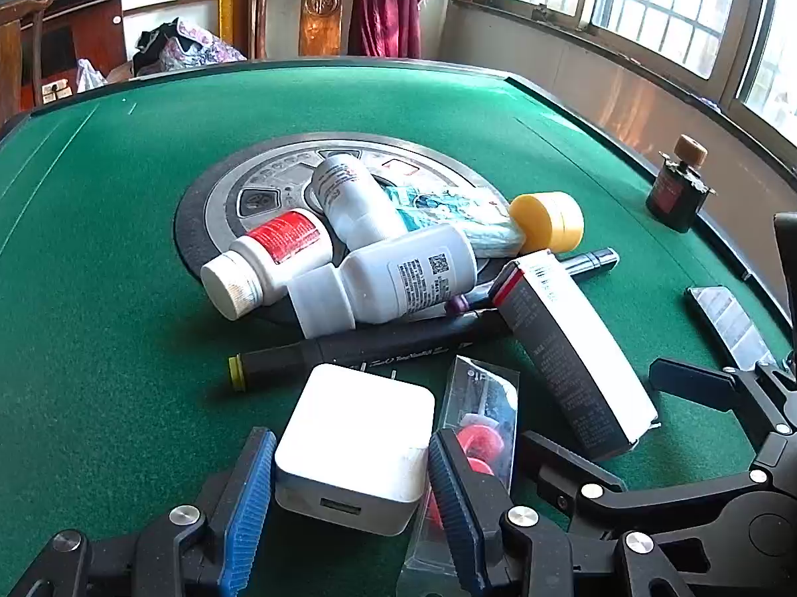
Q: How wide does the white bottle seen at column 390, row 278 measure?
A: Close to 0.032 meters.
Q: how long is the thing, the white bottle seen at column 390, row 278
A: Estimated 0.078 meters.
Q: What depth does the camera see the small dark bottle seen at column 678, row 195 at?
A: Maybe 0.287 meters.
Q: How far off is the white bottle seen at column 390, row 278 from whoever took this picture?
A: It's about 0.163 meters away.
